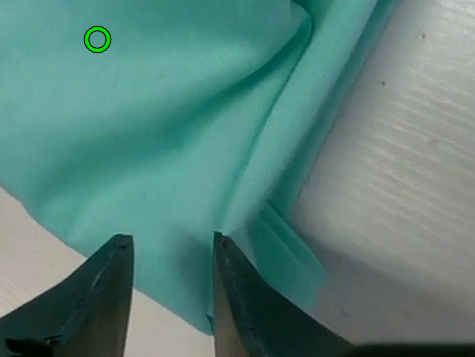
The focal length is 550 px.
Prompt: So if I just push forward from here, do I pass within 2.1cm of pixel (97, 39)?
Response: No

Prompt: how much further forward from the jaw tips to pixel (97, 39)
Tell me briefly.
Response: 6.7cm or so.

